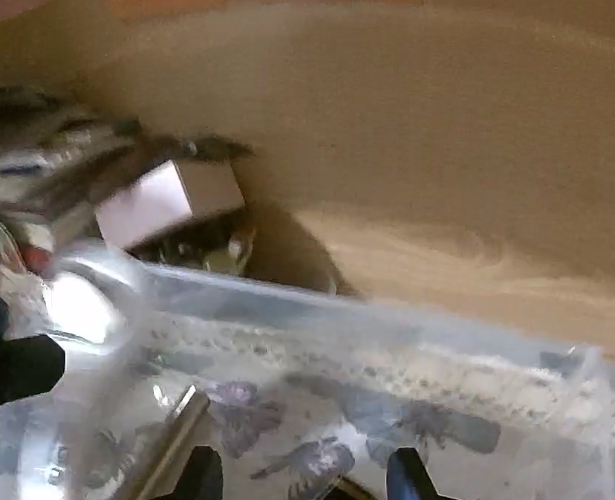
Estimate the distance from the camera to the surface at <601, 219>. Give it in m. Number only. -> 0.242
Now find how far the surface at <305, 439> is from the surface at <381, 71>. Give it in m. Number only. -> 0.208
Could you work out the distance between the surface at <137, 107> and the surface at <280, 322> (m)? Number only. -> 0.204
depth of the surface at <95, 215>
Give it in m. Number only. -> 0.280
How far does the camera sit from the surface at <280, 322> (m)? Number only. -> 0.235
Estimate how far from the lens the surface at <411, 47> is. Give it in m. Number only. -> 0.240
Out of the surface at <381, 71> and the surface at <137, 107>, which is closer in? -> surface at <381, 71>
